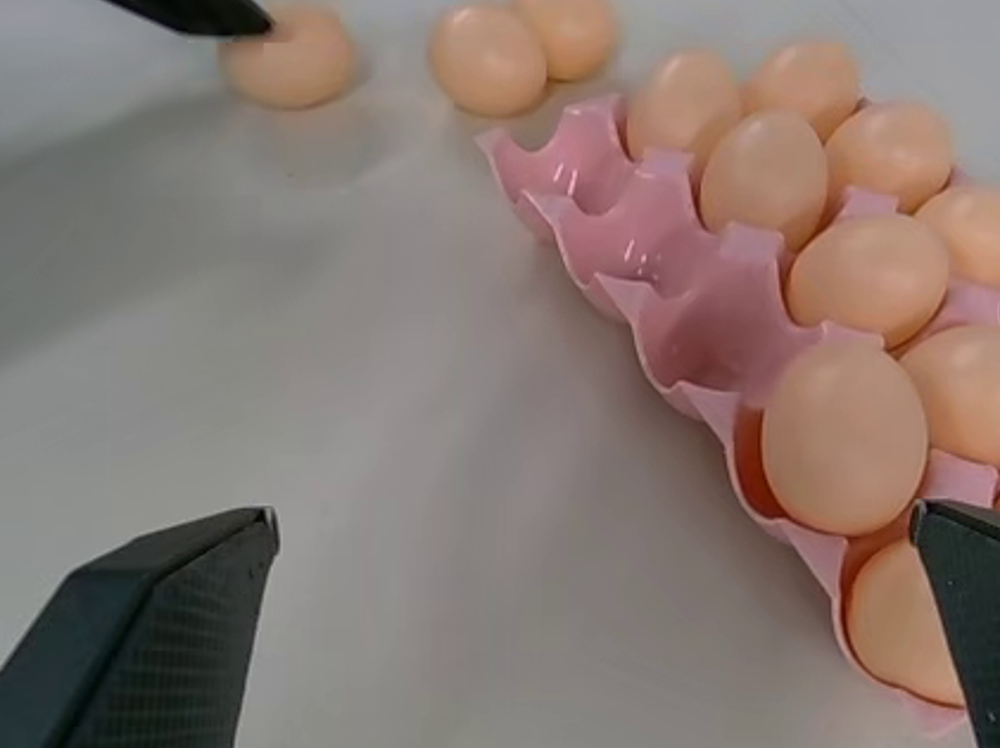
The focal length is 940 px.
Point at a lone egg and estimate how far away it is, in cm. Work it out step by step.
Pixel: (290, 58)
Edge pixels: (240, 94), (346, 27)
Apparent span = sqrt((346 - 240)^2 + (94 - 27)^2) = 125 px
Actual span ≈ 4.9 cm
Depth = focal length * actual span / apparent span = 940 * 4.9 / 125 = 36.8 cm
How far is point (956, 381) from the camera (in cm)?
24.2
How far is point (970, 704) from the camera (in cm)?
9.3
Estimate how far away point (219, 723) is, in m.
0.085
